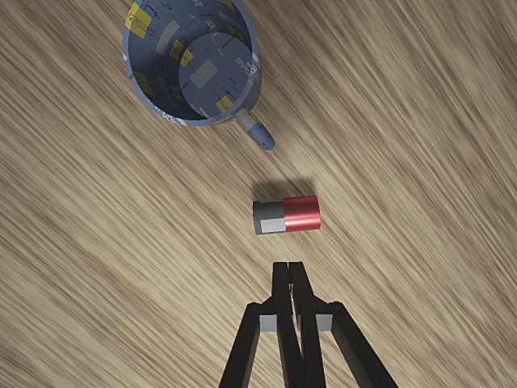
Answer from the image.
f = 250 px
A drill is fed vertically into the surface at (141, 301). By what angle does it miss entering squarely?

0 degrees

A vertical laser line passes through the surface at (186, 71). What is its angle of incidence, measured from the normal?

0 degrees

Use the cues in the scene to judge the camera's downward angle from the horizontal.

74 degrees

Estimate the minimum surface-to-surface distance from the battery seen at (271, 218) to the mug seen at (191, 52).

6 cm

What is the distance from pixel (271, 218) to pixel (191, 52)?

16 cm

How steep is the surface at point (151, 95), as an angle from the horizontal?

89 degrees

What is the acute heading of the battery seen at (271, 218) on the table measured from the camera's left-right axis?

7 degrees

